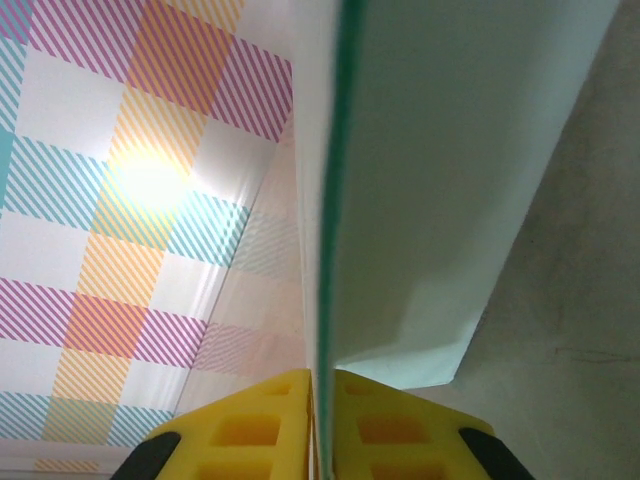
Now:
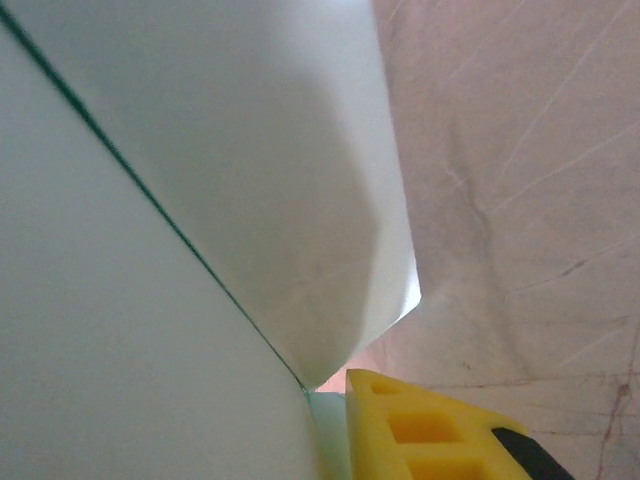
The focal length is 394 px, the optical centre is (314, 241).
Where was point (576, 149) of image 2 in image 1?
out of view
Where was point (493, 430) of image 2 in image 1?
on the gripper
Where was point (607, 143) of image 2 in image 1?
out of view
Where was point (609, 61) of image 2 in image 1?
out of view
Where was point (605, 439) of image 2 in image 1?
out of view
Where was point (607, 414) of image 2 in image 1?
out of view
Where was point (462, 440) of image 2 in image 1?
on the gripper
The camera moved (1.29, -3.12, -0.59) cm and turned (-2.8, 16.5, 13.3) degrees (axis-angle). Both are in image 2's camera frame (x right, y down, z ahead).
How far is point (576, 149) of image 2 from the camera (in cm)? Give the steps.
Match in image 1: out of view, so can't triangulate
Depth ≈ 8.0 cm
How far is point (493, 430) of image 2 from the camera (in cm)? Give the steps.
Match in image 1: it moves with the camera, so can't triangulate
Depth ≈ 6.2 cm
